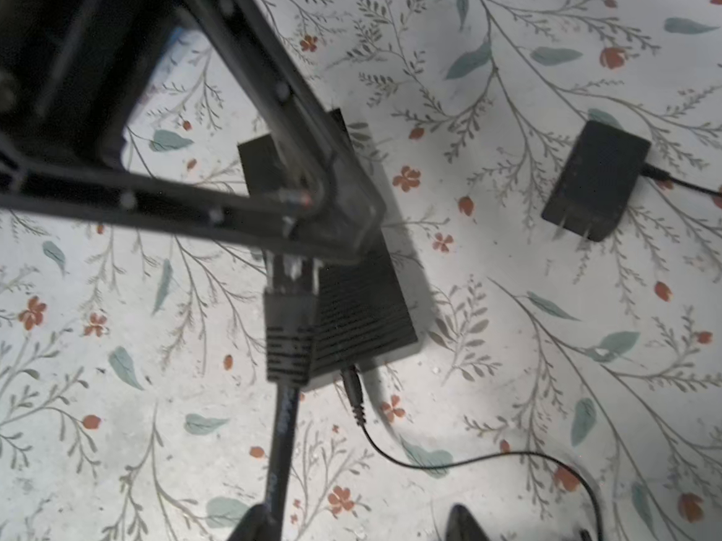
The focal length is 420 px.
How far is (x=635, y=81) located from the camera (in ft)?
0.864

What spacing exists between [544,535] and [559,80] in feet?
0.808

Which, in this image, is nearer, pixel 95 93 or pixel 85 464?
pixel 95 93

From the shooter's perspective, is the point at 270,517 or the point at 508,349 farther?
the point at 508,349

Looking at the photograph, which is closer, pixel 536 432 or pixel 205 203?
pixel 205 203

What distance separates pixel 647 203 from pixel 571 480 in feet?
0.487

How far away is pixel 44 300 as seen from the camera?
26.5cm

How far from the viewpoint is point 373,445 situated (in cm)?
19.7

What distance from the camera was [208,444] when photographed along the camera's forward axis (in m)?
0.222

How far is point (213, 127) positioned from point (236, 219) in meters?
0.238

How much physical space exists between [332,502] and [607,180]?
20.9 cm

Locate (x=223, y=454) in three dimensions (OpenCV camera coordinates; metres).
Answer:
(-0.074, 0.093, 0.220)

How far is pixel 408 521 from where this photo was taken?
0.651ft

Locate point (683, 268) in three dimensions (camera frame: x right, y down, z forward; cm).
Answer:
(17.1, 0.0, 22.2)

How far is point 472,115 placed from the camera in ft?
0.887

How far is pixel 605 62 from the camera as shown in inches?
10.66

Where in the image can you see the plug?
(291, 325)

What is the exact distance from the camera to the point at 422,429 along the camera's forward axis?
21.2 centimetres
